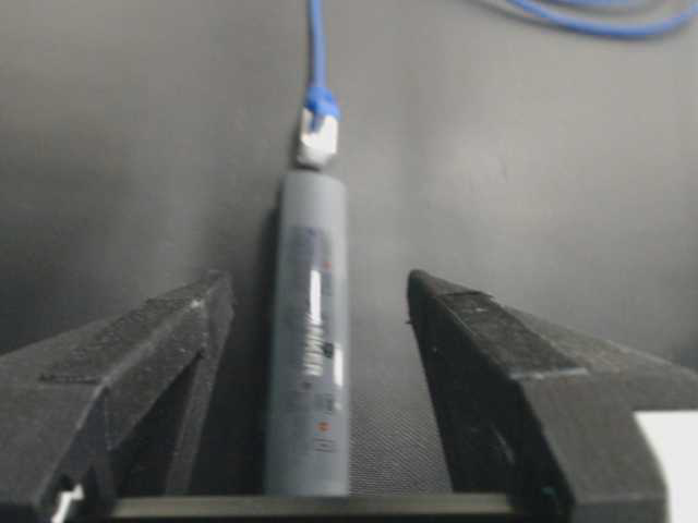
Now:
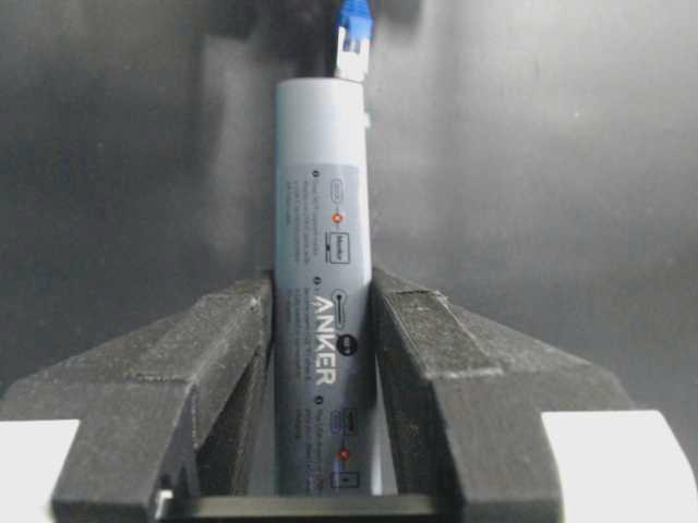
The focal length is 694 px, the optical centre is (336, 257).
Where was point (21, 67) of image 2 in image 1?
out of view
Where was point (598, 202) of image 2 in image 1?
[569, 239]
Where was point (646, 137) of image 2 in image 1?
[608, 182]
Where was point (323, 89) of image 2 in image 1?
moved
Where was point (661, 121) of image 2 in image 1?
[620, 168]
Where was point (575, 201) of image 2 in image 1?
[546, 236]
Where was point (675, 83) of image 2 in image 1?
[628, 136]
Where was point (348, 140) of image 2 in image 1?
moved
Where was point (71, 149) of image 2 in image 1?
out of view
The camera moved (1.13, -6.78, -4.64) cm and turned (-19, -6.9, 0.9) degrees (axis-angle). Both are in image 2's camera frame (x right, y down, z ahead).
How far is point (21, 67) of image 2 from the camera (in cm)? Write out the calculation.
Match in image 1: out of view, so can't triangulate
Estimated depth ≈ 26.9 cm
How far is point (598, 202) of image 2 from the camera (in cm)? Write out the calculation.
Match in image 1: (569, 239)
Lens distortion: small
Without the rotation = (569, 239) rotated by (19, 6.9, -0.9) degrees = (685, -15)
Shift in y = -15 - 202 = -217 px
Pixels from centre = -15 - 257 = -272 px
Depth = (focal length · move down - pixels from centre · move ahead) / shift = (694 · (-6.78) - (-272) · (-4.64)) / (-217) = (-4705.32 - 1262.08) / (-217) = -5967.4 / (-217) = 27.5 cm
